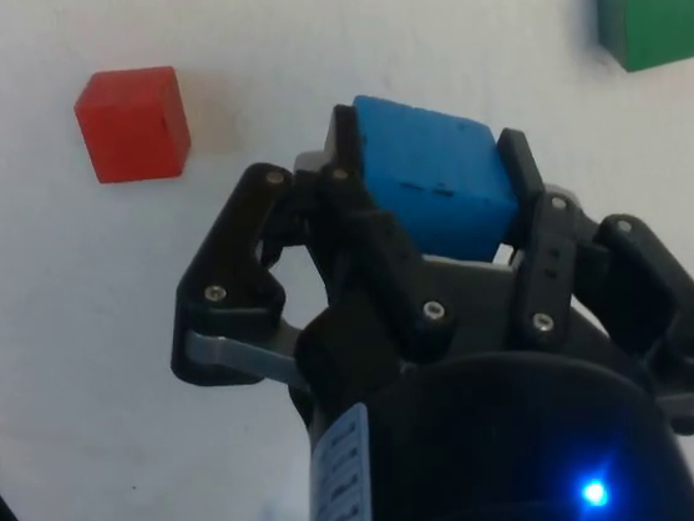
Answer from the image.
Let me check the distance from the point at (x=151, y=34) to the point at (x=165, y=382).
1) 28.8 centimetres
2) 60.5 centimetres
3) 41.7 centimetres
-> 1)
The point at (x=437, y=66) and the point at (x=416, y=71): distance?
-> 1.3 centimetres
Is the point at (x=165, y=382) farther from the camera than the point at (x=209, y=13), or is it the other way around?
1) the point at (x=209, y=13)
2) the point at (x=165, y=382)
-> 2)
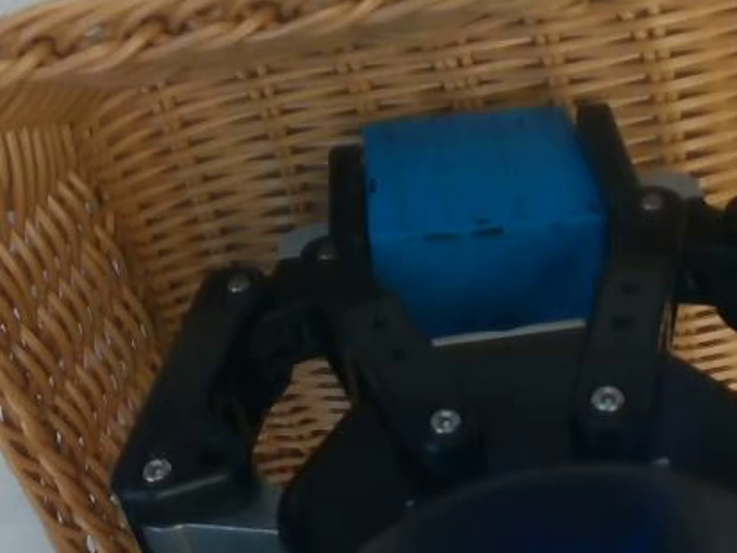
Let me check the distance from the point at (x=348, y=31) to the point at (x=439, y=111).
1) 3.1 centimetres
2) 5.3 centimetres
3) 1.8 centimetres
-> 2)
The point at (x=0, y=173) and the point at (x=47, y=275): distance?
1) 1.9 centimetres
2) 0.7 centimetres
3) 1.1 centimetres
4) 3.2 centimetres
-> 4)
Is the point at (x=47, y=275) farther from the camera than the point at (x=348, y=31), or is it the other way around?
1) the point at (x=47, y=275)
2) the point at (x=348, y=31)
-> 1)
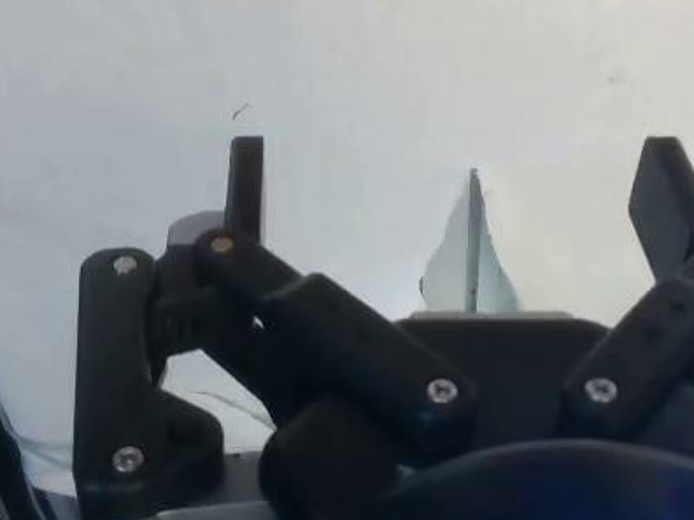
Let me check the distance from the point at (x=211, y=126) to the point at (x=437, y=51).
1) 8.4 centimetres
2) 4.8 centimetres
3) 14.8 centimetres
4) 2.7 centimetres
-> 3)
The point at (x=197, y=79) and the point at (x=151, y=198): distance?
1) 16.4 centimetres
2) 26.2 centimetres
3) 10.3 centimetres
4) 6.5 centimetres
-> 3)
